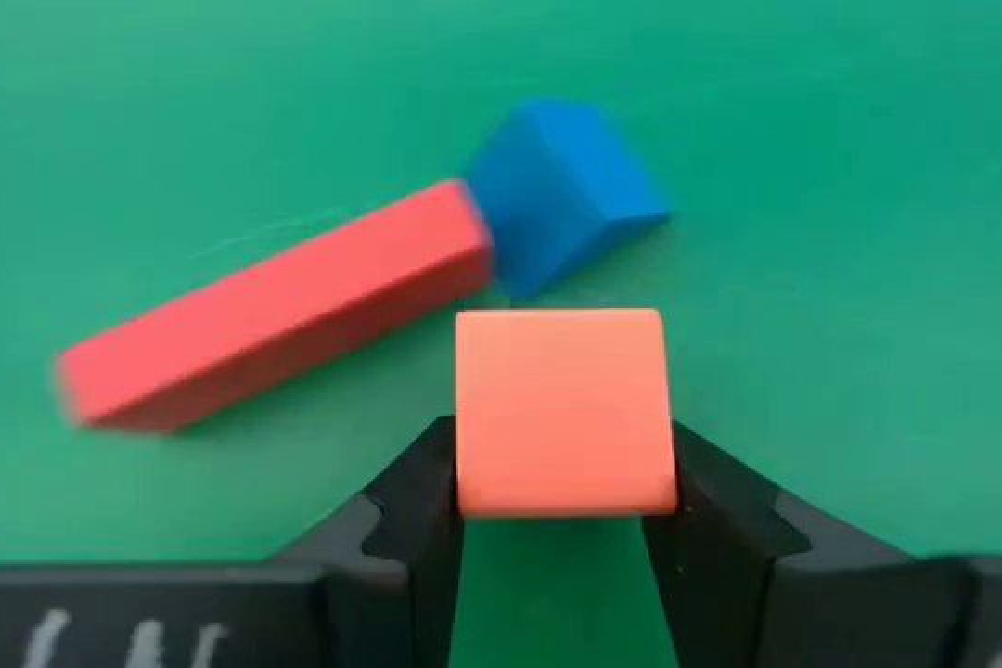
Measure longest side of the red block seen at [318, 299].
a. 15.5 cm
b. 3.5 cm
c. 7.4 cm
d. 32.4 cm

c.

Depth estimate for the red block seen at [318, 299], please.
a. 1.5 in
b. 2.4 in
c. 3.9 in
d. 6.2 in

c.

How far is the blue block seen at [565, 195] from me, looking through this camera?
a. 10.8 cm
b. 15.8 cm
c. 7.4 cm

a.

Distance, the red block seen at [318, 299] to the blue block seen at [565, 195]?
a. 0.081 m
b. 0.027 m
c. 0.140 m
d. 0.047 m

d.

